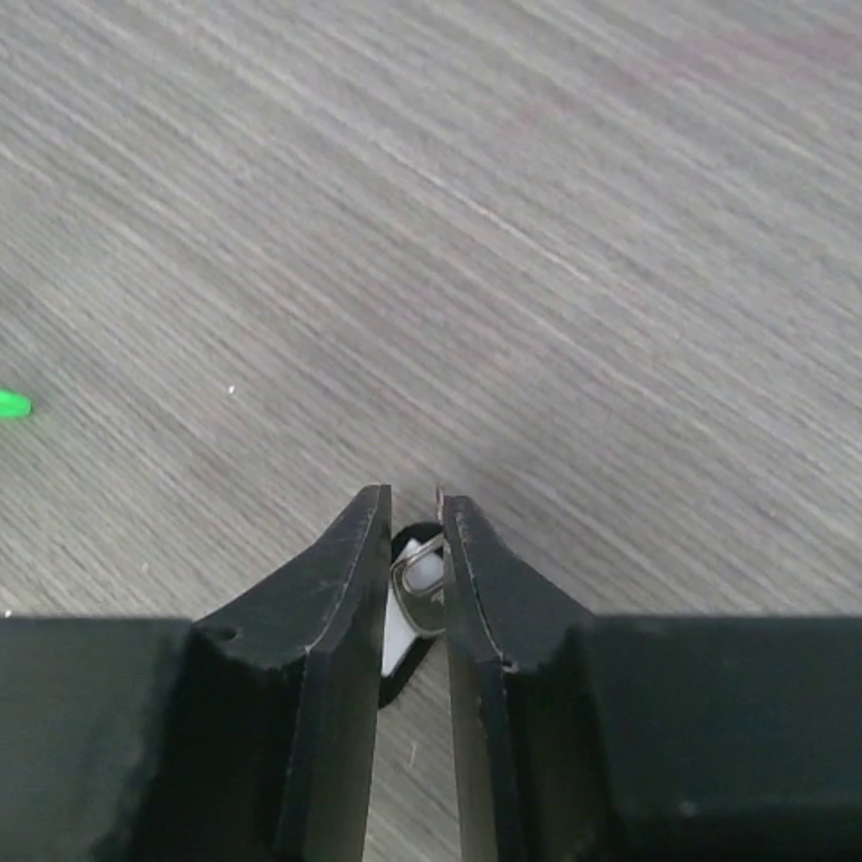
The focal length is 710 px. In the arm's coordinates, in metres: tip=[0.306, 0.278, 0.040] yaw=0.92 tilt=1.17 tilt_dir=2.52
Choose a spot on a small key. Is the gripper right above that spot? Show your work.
Small key: pixel (419, 571)
Spot straight below the gripper: (418, 531)
Error right in the picture: about -0.001 m
Error up in the picture: about -0.009 m
Picture right, in the arm's axes = (cos(yaw), sin(yaw)) = (cos(0.92), sin(0.92)) = (0.606, 0.796)
Picture up, in the arm's axes = (-sin(yaw), cos(yaw)) = (-0.796, 0.606)
Move = error right * picture right + error up * picture up = -0.001 * (0.606, 0.796) + (-0.009) * (-0.796, 0.606) = (0.007, -0.006) m
Goal = tip + move = (0.306, 0.278) + (0.007, -0.006) = (0.313, 0.272) m
Length of the move = sqrt(0.007^2 + (-0.006)^2) = 0.009 m
Lined up (within 0.02 m)? 0.009 < 0.02, so yes
